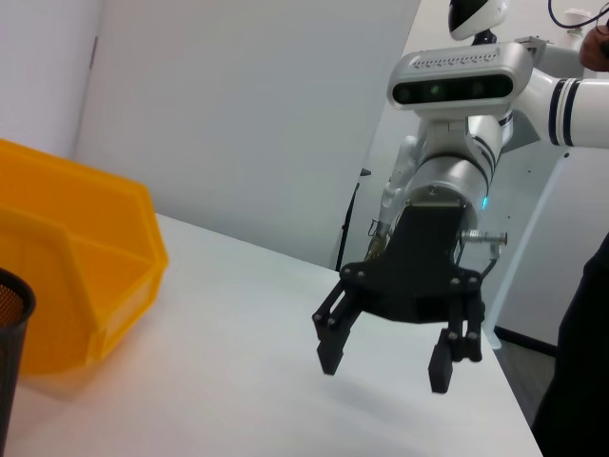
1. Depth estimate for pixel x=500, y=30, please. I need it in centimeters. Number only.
241.7
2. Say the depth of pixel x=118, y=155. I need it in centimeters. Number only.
83.2
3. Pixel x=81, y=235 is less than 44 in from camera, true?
yes
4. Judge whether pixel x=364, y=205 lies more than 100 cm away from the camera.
yes
